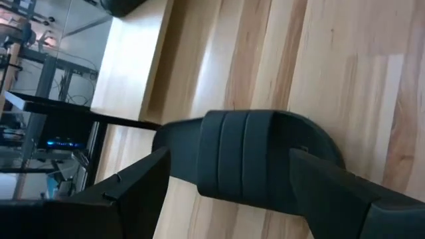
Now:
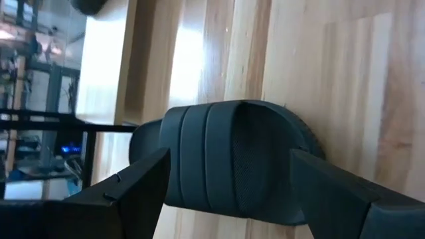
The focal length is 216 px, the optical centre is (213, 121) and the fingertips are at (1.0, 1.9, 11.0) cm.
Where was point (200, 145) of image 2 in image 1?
[239, 144]
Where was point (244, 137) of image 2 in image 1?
[274, 141]
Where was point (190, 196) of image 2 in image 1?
[225, 188]
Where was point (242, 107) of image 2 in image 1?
[275, 116]
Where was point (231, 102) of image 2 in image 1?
[265, 111]
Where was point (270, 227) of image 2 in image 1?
[287, 219]
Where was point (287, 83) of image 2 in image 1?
[312, 99]
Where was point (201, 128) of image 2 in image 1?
[240, 131]
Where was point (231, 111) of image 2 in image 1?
[268, 119]
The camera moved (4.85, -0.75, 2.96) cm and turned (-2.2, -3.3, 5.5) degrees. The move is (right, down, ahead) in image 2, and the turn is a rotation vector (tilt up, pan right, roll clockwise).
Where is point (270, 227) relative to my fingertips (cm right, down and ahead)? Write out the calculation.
Same point in image 1: (287, 219)
Lens distortion: small
With the camera's turn undone = (287, 219) rotated by (2.2, 3.3, -5.5) degrees = (309, 203)
Shift in x = 309 - 270 = 39 px
Pixels from centre = 309 - 213 = 96 px
Depth = (focal length * move right - pixels from centre * move ahead) / shift = (216 * 4.85 - 96 * 2.96) / 39 = (1047.6 - 284.16) / 39 = 763.44 / 39 = 19.6 cm
Right of the camera = (x - centre x) * depth / focal length = (270 - 213) * 19.6 / 216 = 5.2 cm
Down from the camera = (y - centre y) * depth / focal length = (227 - 121) * 19.6 / 216 = 9.6 cm
From the fingertips = (right, down, depth) - fingertips = (5.2, 9.6, 19.6) - (1.0, 1.9, 11.0) = (4.2, 7.7, 8.6) cm
Is that point where the fingertips would close? no
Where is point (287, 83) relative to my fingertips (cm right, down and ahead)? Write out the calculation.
Same point in image 1: (312, 99)
Lens distortion: small
With the camera's turn undone = (312, 99) rotated by (2.2, 3.3, -5.5) degrees = (325, 79)
Shift in x = 325 - 287 = 38 px
Pixels from centre = 325 - 213 = 112 px
Depth = (focal length * move right - pixels from centre * move ahead) / shift = (216 * 4.85 - 112 * 2.96) / 38 = (1047.6 - 331.52) / 38 = 716.08 / 38 = 18.8 cm
Right of the camera = (x - centre x) * depth / focal length = (287 - 213) * 18.8 / 216 = 6.4 cm
Down from the camera = (y - centre y) * depth / focal length = (83 - 121) * 18.8 / 216 = -3.3 cm
From the fingertips = (right, down, depth) - fingertips = (6.4, -3.3, 18.8) - (1.0, 1.9, 11.0) = (5.4, -5.2, 7.8) cm
Is that point where the fingertips would close? no
